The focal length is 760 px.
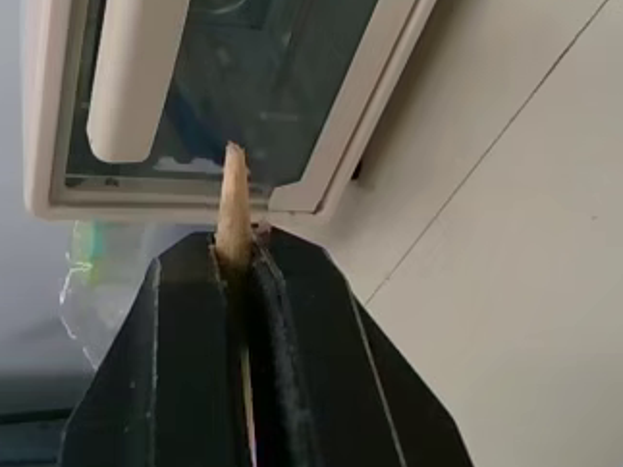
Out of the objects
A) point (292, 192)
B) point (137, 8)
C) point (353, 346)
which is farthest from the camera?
point (292, 192)

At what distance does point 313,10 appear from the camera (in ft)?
1.209

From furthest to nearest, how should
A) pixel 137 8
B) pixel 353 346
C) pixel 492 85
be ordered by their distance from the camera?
pixel 492 85
pixel 137 8
pixel 353 346

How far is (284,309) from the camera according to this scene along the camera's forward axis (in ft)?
0.247

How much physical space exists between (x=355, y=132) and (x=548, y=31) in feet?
0.387

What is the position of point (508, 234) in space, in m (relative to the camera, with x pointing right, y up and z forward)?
(0.085, 0.000, 0.352)

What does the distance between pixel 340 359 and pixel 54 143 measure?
1.110ft

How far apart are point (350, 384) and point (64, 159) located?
34.8 centimetres

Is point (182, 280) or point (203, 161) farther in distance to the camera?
point (203, 161)

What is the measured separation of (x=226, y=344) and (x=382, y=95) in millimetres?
337

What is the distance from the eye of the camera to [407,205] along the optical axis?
0.432 m

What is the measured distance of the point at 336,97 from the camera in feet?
1.304

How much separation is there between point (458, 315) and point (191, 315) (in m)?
0.328

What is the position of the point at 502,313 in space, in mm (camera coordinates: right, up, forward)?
(83, -35, 357)

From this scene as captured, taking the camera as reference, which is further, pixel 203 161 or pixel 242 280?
pixel 203 161

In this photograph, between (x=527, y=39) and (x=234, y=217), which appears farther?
(x=527, y=39)

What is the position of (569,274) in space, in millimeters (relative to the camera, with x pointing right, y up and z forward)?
(99, -16, 316)

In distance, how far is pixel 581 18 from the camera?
0.307 meters

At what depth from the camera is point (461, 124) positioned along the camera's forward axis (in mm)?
382

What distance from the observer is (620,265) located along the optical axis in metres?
0.291

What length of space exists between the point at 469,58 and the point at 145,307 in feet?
1.062

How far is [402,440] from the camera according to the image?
65 mm

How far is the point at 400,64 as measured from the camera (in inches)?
15.08
